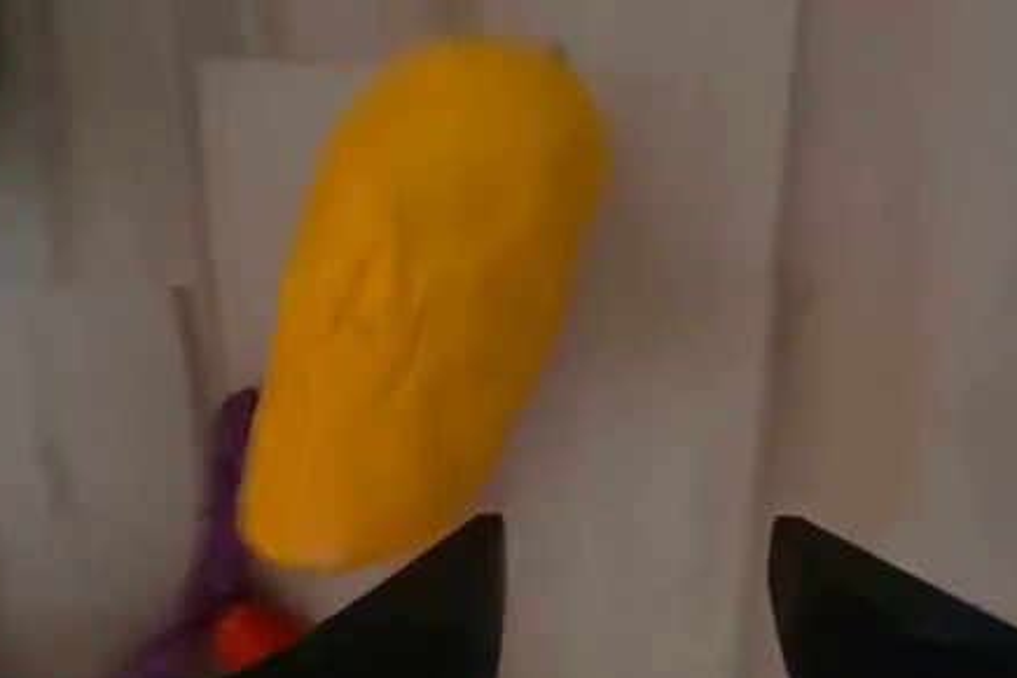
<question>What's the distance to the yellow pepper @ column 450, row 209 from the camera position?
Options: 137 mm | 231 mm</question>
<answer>137 mm</answer>
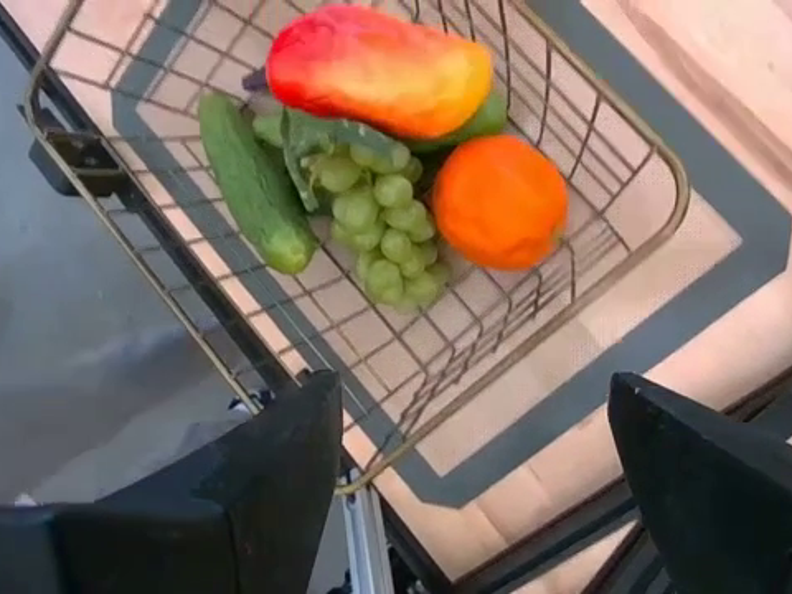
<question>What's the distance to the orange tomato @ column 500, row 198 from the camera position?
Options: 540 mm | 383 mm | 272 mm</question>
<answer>272 mm</answer>
